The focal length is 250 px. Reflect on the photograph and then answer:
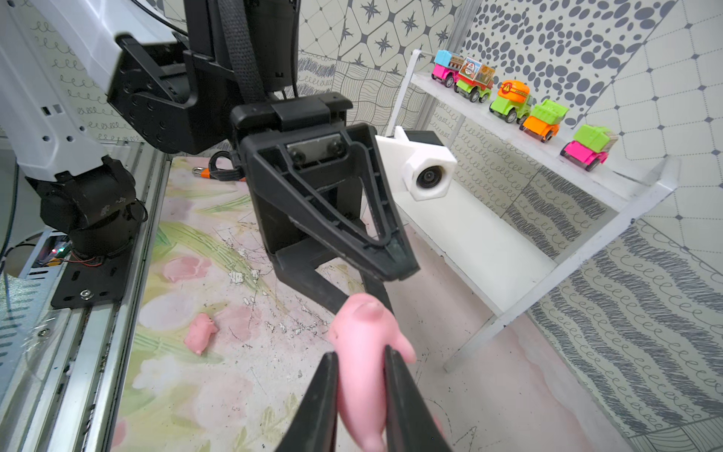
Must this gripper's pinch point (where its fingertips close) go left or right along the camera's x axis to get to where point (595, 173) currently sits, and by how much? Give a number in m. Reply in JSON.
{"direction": "right", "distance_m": 0.232}

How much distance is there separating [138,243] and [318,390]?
0.50m

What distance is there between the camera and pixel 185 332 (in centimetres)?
35.7

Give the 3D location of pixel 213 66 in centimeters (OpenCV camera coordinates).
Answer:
(-9.5, -9.4, 16.5)

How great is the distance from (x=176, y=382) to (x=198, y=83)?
33.1cm

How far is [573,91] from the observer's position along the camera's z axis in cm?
49.2

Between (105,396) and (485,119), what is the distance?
0.53 metres

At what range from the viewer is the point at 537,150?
257 mm

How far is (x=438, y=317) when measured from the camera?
1.620 ft

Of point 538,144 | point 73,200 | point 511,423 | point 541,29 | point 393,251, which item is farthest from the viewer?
point 541,29

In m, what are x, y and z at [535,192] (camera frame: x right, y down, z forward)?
(0.395, -0.059, 0.562)

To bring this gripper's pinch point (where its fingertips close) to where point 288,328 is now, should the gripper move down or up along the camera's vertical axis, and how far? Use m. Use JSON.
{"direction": "down", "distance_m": 0.107}

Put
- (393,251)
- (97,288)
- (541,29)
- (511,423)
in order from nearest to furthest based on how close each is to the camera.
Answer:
(393,251) < (97,288) < (511,423) < (541,29)

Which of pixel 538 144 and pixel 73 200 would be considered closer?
pixel 538 144

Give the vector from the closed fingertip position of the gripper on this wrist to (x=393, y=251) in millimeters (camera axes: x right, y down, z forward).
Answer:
(13, -40, 5)

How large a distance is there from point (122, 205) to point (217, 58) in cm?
31.6

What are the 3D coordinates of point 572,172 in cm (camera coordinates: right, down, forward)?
(20.4, -4.3, 23.9)

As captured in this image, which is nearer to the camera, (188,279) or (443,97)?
(443,97)

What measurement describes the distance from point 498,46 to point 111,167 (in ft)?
2.63

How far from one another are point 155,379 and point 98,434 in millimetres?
58

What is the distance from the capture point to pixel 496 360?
0.46 m

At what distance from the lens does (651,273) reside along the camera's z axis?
41.1 centimetres

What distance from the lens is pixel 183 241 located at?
17.87 inches

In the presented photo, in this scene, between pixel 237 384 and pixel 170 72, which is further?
pixel 237 384

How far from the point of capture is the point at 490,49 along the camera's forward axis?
2.093 feet

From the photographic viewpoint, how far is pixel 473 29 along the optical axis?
0.68 m

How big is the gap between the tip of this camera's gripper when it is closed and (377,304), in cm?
2.2
